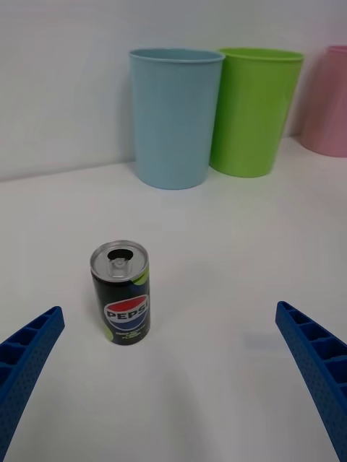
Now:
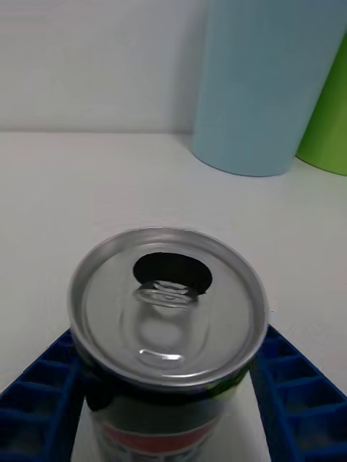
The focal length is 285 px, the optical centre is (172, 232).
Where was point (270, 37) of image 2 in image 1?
[170, 108]
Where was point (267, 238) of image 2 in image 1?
[186, 230]
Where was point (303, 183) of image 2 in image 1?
[213, 187]
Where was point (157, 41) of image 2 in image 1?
[100, 104]
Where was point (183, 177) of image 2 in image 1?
[133, 197]
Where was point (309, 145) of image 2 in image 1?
[217, 159]
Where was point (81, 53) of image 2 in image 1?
[47, 120]
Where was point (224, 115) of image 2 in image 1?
[153, 152]
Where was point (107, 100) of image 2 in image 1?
[70, 148]
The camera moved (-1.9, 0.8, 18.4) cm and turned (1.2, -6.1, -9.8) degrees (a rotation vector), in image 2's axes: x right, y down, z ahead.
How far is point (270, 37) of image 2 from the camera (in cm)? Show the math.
Match in image 1: (170, 108)
Lens distortion: small
With the camera's turn undone = (170, 108) rotated by (-1.2, 6.1, 9.8) degrees = (221, 118)
Disparity in y = 118 - 37 = 81 px
Pixels from centre = 118 - 232 = -114 px
Depth = (focal length * move down - pixels from centre * move ahead) / disparity = (285 * 0.8 - (-114) * 18.4) / 81 = (228 - (-2097.6)) / 81 = 2325.6 / 81 = 28.7 cm
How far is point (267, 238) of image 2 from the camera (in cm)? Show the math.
Match in image 1: (186, 230)
Lens distortion: small
With the camera's turn undone = (186, 230) rotated by (-1.2, 6.1, 9.8) degrees = (216, 241)
Disparity in x = 216 - 267 = -51 px
Pixels from centre = 216 - 172 = 44 px
Depth = (focal length * move right - pixels from centre * move ahead) / disparity = (285 * (-1.9) - 44 * 18.4) / (-51) = (-541.5 - 809.6) / (-51) = -1351.1 / (-51) = 26.5 cm
